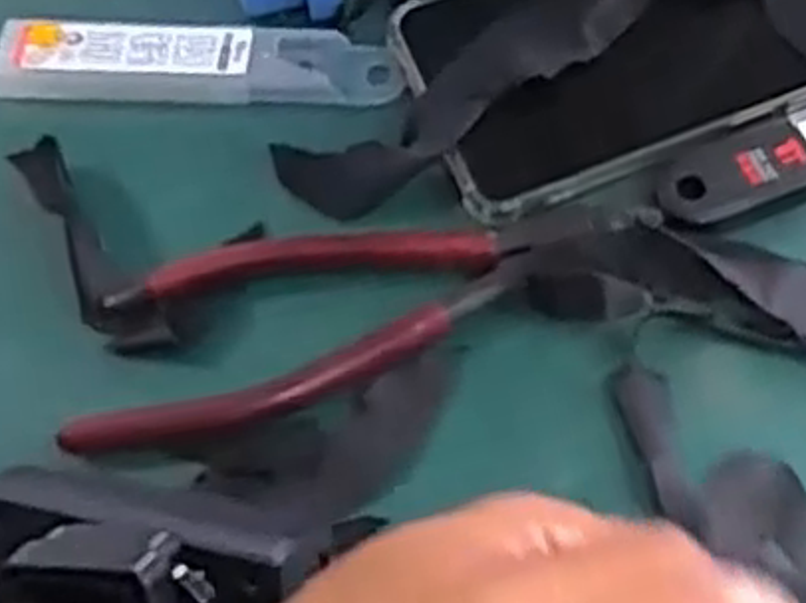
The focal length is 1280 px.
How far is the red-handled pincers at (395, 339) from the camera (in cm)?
36.0
